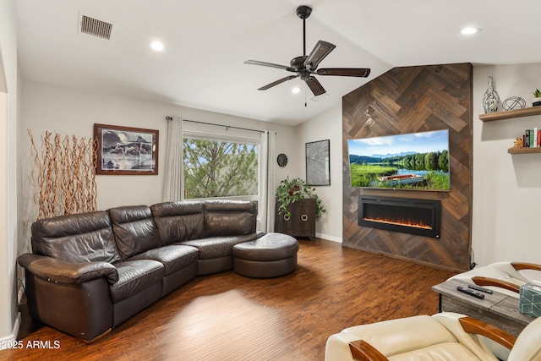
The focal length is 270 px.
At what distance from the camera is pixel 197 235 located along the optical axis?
4238 millimetres

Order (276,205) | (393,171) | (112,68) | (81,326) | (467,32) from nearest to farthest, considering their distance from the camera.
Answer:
(81,326)
(467,32)
(112,68)
(393,171)
(276,205)

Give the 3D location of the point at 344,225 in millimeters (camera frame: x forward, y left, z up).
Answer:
(5375, -1488, -902)

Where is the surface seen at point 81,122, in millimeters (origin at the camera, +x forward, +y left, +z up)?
(3654, 2585, 798)

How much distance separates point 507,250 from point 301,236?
3327 millimetres

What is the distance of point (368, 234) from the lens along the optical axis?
4980 millimetres

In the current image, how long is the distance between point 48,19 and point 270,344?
350 centimetres

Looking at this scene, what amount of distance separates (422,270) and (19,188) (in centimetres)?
534

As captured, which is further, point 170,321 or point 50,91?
point 50,91

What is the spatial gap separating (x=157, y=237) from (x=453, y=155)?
446cm

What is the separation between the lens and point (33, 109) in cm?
331

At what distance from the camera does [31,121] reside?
330cm

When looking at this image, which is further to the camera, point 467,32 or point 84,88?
point 84,88

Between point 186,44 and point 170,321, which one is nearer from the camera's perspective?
point 170,321

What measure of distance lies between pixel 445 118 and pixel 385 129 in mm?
934

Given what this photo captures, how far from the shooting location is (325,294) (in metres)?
3.16

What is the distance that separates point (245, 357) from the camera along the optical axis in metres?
2.07

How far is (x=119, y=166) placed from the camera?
396cm

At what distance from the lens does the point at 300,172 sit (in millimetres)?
6445

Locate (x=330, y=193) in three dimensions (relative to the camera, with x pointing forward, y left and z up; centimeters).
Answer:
(571, -129, -27)

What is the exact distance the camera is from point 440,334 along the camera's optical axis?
5.18ft

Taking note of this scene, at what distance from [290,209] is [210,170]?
6.04 feet

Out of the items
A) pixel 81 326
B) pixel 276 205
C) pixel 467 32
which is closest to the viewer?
pixel 81 326
